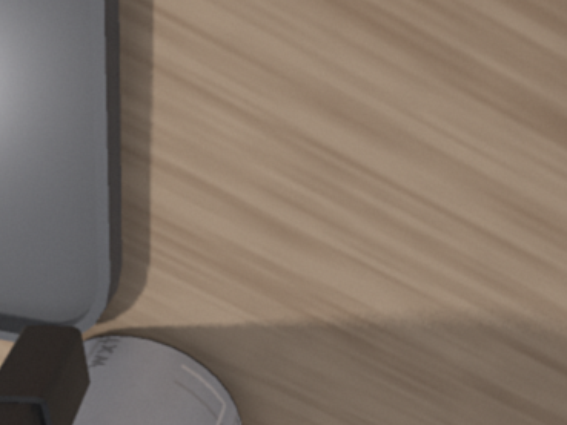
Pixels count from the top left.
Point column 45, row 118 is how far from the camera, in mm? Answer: 207 mm
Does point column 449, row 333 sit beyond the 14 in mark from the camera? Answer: no
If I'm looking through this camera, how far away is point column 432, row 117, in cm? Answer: 19.2 cm
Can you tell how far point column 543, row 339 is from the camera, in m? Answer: 0.215 m
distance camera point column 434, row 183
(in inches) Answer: 7.9 in
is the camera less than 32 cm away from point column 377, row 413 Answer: yes
